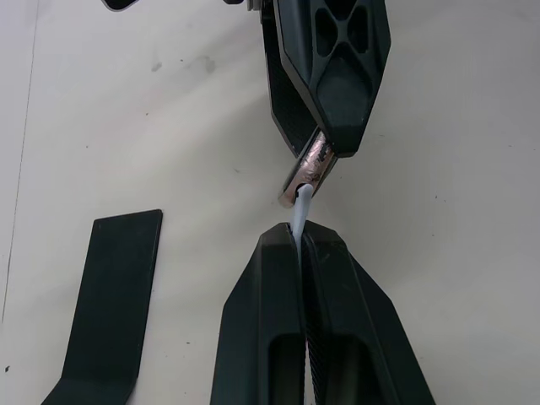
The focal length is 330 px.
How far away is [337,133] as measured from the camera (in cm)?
7.9

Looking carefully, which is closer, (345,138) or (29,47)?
(345,138)

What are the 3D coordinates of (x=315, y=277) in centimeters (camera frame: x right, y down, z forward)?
(1.0, 1.5, 6.9)

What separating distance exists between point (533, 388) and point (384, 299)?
8.2 centimetres

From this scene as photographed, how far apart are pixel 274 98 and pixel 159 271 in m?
0.122

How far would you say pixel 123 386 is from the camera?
0.166m

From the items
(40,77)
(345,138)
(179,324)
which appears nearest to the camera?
(345,138)

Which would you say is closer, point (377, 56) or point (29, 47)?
point (377, 56)

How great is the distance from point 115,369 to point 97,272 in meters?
0.060

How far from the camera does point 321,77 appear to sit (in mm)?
79

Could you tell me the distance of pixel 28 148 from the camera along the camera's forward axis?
1.014 ft

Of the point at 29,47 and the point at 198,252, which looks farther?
the point at 29,47

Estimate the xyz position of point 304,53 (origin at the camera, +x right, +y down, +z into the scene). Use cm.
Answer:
(0.8, -3.5, 7.8)

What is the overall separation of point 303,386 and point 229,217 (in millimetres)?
128

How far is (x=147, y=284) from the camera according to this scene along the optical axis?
186 mm

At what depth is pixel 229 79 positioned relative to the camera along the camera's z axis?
226mm

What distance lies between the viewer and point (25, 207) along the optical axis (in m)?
0.273

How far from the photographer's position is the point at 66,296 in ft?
0.703

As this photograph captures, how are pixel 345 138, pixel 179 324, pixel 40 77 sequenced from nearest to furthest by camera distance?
1. pixel 345 138
2. pixel 179 324
3. pixel 40 77

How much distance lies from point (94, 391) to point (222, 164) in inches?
5.49

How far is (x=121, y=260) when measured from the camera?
201mm

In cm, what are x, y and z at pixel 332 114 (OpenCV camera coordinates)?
(1.5, -2.1, 7.9)
